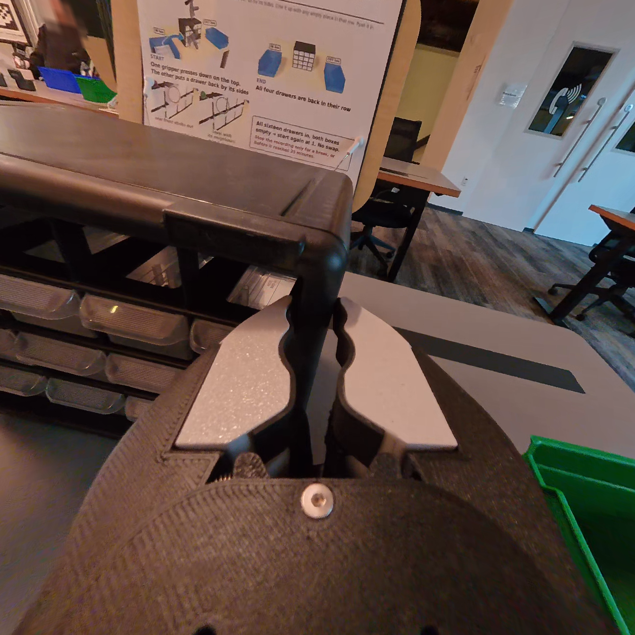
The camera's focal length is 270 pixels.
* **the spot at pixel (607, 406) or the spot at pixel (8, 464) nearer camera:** The spot at pixel (8, 464)
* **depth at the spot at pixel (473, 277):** 2447 millimetres
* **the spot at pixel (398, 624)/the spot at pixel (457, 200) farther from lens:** The spot at pixel (457, 200)
